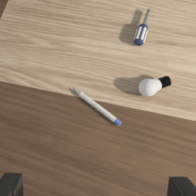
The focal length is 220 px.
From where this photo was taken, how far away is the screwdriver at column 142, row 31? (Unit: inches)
14.9

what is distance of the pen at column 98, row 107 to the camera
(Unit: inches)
13.1

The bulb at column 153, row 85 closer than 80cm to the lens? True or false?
true

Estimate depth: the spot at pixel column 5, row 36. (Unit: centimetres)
37.4

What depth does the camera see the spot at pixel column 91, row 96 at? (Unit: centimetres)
34.7

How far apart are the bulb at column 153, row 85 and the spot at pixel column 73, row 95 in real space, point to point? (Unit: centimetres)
12.1

